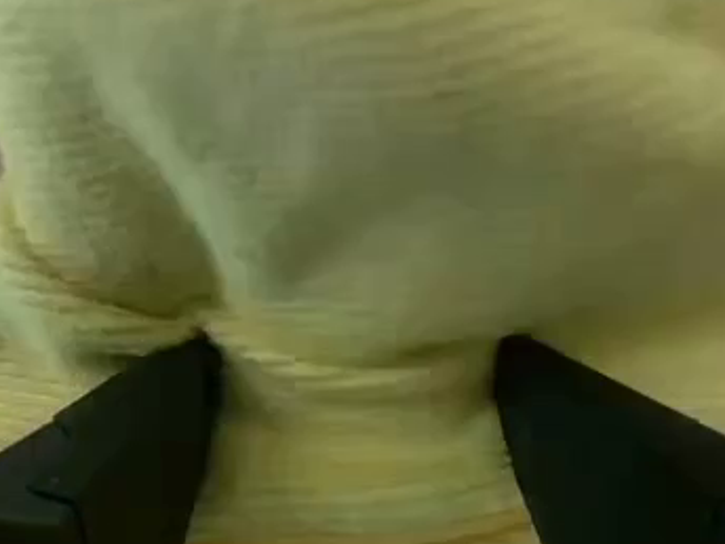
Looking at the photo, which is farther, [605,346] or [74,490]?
[605,346]

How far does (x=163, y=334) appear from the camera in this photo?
0.097 m

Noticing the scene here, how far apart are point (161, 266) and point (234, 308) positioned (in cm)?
1.2

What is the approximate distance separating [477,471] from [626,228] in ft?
0.138

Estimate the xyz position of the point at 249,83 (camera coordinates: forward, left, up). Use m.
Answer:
(0.080, 0.014, 0.023)

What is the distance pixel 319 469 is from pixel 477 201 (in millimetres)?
46

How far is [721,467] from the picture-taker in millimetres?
70

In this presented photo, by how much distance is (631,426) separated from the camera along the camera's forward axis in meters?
0.078

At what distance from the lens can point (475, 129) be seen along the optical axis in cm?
8.4

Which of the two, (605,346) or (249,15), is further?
(605,346)

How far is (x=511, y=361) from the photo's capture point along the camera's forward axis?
10.2 centimetres

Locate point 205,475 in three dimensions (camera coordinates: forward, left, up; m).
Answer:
(0.103, 0.024, -0.031)

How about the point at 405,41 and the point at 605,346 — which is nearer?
the point at 405,41

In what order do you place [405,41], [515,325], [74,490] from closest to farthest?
1. [74,490]
2. [405,41]
3. [515,325]

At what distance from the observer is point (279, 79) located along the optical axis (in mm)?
79

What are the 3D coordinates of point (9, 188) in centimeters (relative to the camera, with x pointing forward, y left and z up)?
(8.9, 4.8, 1.1)

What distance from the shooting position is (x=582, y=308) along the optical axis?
10.4cm

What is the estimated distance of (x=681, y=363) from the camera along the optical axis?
0.110 metres

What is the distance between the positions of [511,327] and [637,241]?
2.1 cm

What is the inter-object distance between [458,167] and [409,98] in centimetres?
1.1

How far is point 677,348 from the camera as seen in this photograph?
110 millimetres

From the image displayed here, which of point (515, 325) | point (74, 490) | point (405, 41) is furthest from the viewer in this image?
point (515, 325)
